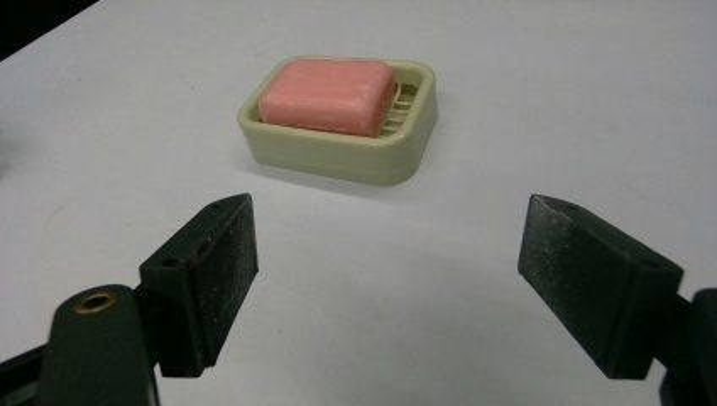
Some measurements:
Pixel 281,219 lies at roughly 22.6 cm from the camera.
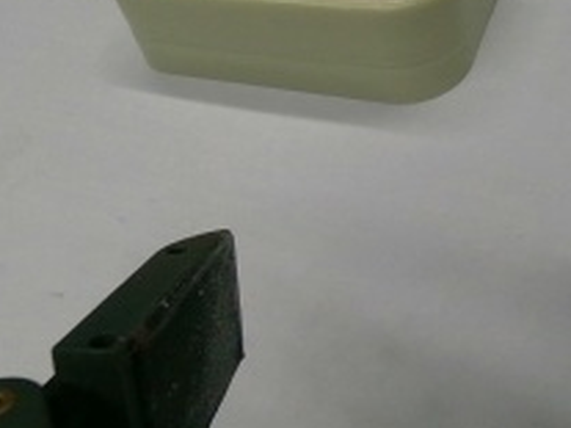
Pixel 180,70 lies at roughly 22.1 cm from the camera.
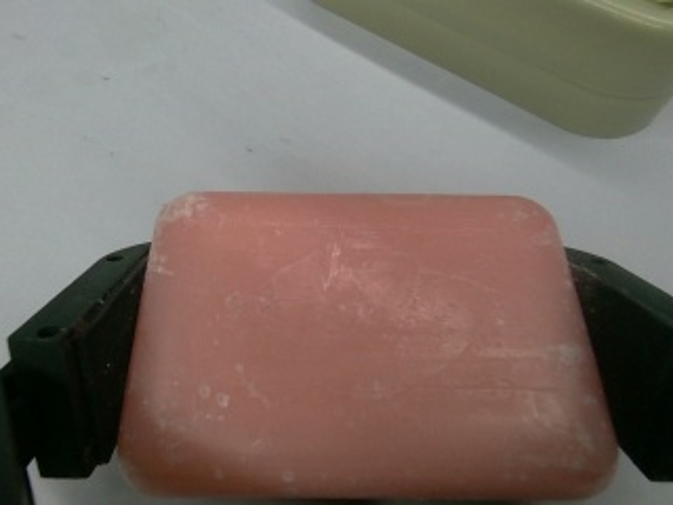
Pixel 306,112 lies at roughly 13.2 cm from the camera.
